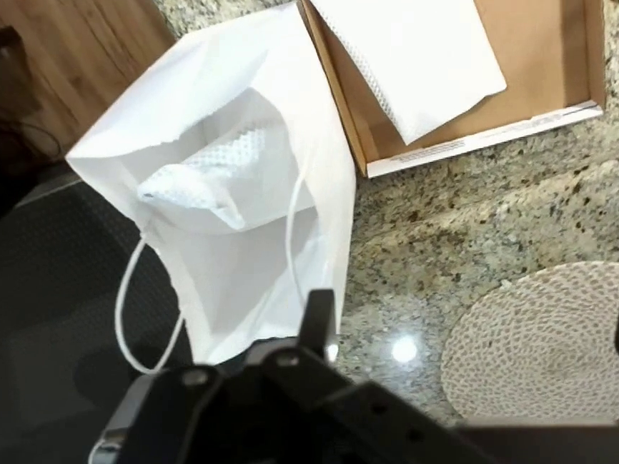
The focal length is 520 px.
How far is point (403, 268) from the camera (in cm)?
69.2
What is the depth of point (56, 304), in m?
1.77
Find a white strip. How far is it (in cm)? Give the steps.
Position in the image: (584, 111)
Edges: (367, 171), (599, 106)
Span in the image = sqrt((599 - 367)^2 + (171 - 106)^2) = 241 px
Real span: about 31.5 cm
Depth = focal length * real span / span in the image = 520 * 31.5 / 241 = 68.0 cm
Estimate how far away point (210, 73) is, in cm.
44.1
